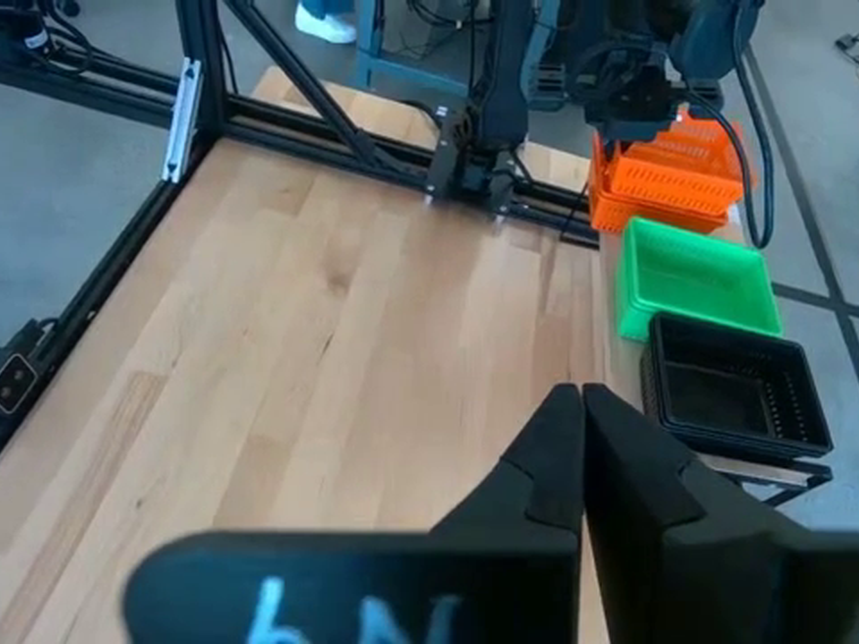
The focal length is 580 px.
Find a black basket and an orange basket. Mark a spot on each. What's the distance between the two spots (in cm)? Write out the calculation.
Black basket: at (725, 376), depth ~ 59.2 cm
Orange basket: at (679, 170), depth ~ 61.1 cm
Offset across the image ~ 22.1 cm
Depth offset = 61.1 - 59.2 = 1.9 cm
Distance = sqrt(offset across the image**2 + depth offset**2) = sqrt(22.1**2 + 1.9**2) = 22.2 cm
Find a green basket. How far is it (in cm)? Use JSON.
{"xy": [695, 276], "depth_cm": 64.3}
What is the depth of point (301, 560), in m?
0.033
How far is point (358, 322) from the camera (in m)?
0.689
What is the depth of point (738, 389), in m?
0.587
